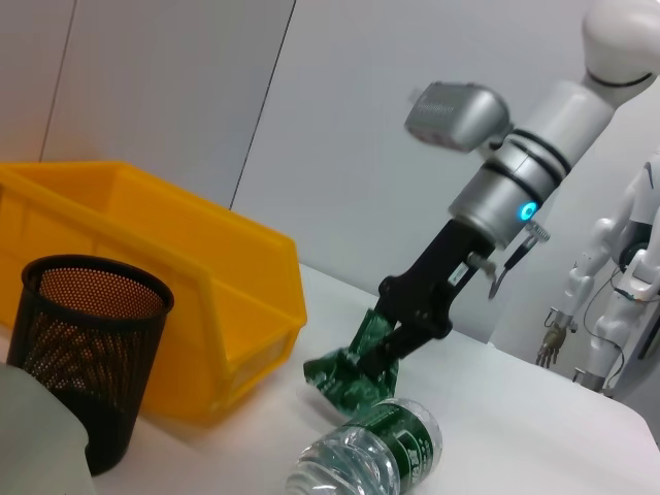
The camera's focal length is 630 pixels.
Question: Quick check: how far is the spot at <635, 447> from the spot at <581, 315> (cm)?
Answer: 169.0 centimeters

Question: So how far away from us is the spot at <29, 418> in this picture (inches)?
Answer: 12.7 inches

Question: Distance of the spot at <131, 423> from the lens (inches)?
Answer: 15.1 inches

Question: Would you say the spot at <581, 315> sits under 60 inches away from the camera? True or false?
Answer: false

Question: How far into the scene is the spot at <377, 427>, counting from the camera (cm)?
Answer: 41.0 centimeters

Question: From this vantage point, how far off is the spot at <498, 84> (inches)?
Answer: 30.8 inches

